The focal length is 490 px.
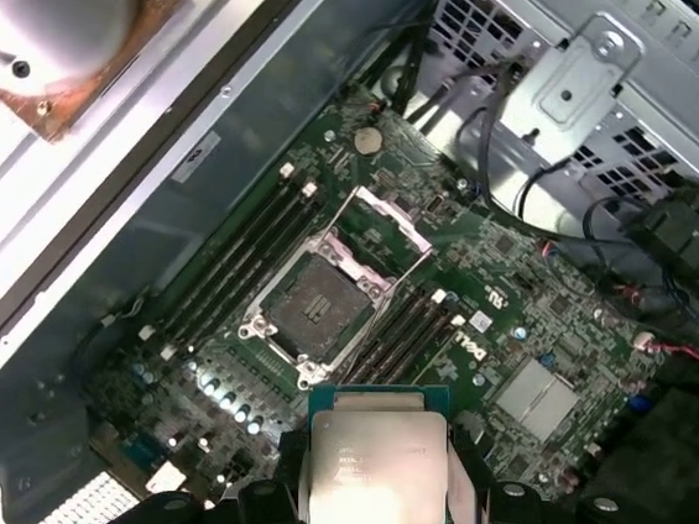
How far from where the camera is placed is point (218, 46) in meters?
0.378

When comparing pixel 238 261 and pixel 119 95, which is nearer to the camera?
pixel 238 261

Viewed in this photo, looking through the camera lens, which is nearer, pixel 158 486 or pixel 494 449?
pixel 158 486

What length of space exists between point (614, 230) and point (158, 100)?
1.185 feet

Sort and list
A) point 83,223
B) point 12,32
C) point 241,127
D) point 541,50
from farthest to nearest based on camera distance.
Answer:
1. point 12,32
2. point 541,50
3. point 241,127
4. point 83,223

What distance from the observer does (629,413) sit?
0.344 metres

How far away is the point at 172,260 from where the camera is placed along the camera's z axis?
0.333m

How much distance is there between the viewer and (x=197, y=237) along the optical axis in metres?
0.335

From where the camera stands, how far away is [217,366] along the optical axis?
1.141 feet

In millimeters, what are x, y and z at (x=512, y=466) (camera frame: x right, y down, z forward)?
(116, 146, 348)

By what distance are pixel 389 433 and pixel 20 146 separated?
37.3 centimetres

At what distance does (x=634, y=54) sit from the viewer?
10.72 inches

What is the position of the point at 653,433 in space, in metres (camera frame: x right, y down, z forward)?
(0.192, 0.108, 0.306)

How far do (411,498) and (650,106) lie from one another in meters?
0.252

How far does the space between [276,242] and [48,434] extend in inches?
6.94

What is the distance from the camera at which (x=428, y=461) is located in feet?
0.498

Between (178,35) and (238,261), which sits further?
(178,35)

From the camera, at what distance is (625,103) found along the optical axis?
27.4 cm

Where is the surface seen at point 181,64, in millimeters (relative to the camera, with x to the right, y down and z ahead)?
(-130, -153, 377)

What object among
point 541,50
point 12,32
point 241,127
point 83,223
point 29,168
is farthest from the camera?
point 29,168

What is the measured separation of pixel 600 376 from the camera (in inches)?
13.76

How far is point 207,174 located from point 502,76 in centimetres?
18.0

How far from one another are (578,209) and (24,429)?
38.0 centimetres
